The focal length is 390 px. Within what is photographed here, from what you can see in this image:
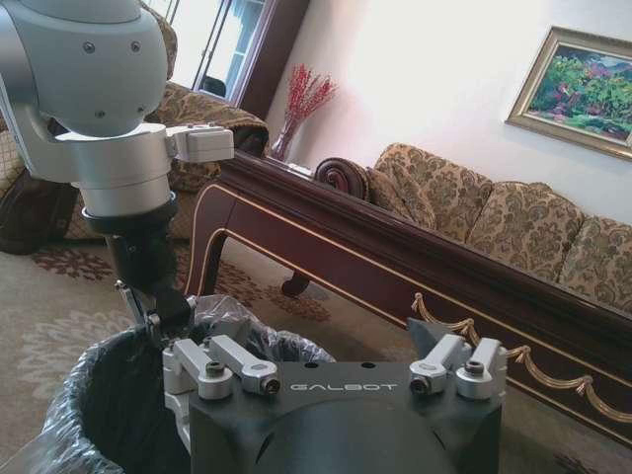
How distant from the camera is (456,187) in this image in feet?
8.06

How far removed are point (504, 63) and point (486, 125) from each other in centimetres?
43.3

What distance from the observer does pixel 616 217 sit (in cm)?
238.4

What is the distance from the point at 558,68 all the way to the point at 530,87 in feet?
0.61

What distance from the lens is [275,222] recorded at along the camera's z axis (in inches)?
37.01

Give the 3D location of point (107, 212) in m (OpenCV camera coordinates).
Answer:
(-0.150, -0.020, 0.283)

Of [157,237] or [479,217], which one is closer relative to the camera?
[157,237]

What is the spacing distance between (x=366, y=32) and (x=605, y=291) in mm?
2415

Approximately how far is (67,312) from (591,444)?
1.80m

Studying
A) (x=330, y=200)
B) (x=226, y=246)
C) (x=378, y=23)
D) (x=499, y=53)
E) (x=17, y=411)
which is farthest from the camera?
(x=378, y=23)

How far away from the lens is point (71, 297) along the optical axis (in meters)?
0.99

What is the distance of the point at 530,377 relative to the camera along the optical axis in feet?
2.41

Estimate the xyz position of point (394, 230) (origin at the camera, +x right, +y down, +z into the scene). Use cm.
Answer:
(17.3, -1.9, 80.7)

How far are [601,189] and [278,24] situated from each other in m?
2.53

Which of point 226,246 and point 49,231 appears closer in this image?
point 49,231

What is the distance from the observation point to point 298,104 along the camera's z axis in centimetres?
301.7

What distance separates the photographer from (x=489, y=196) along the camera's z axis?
7.949 ft

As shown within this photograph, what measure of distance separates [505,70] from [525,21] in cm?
33.8

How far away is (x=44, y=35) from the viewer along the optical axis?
21.6cm

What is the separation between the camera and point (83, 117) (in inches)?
9.67

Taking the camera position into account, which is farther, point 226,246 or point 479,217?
point 479,217

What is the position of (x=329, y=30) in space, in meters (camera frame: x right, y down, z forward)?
(0.145, -1.699, 3.113)

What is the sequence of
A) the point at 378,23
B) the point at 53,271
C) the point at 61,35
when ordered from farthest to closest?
the point at 378,23
the point at 53,271
the point at 61,35
